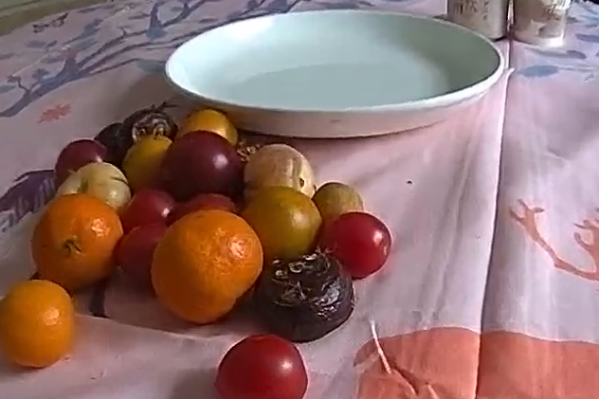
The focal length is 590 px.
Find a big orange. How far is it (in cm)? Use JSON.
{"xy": [210, 259], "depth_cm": 21.9}
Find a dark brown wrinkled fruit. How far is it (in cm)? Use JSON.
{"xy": [305, 297], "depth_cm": 22.5}
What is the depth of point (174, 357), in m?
0.222
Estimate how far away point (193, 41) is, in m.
0.452
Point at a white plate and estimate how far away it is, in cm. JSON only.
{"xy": [332, 70], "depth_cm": 46.3}
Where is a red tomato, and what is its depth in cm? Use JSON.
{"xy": [263, 378], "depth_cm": 19.1}
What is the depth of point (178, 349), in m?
0.226
